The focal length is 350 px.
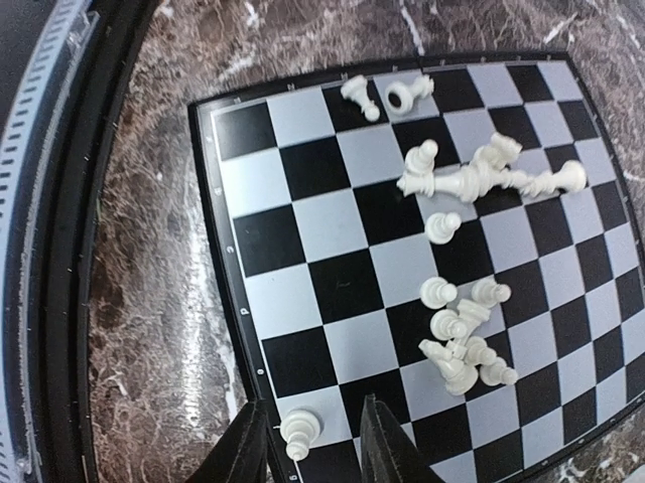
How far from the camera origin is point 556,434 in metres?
0.154

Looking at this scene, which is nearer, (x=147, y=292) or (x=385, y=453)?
(x=385, y=453)

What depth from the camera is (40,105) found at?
0.201m

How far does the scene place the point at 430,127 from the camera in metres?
0.180

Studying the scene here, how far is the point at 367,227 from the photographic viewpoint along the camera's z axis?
172 millimetres

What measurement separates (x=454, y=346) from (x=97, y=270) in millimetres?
208

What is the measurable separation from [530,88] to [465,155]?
0.082 meters

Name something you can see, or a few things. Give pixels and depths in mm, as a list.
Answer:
- single pawn (303, 435): 140 mm

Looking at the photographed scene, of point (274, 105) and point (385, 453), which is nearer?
point (385, 453)

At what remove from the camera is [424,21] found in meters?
0.210

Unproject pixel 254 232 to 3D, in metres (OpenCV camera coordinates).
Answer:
(-0.029, -0.005, 0.172)

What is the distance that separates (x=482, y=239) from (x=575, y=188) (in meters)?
0.072

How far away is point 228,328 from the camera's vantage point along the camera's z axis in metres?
0.182

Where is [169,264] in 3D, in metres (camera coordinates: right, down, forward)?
(-0.082, 0.013, 0.187)

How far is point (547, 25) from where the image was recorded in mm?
212

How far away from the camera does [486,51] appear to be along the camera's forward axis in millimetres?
188

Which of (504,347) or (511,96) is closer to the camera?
(504,347)

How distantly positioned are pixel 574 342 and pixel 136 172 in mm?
291
